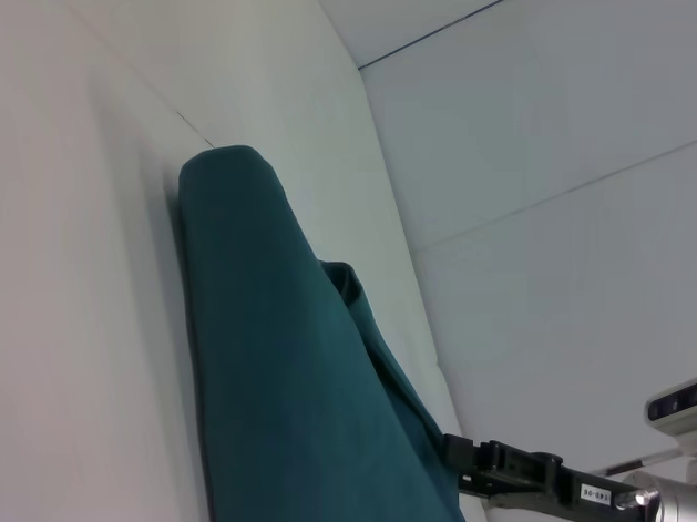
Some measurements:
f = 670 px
Does the camera see pixel 360,108 at a greater distance than pixel 30,341? Answer: Yes
please estimate depth for pixel 591,136
Tell me briefly. Answer: By my estimate, pixel 591,136 is 973 mm from the camera.
farther from camera: pixel 514,348 than pixel 130,499? Answer: Yes
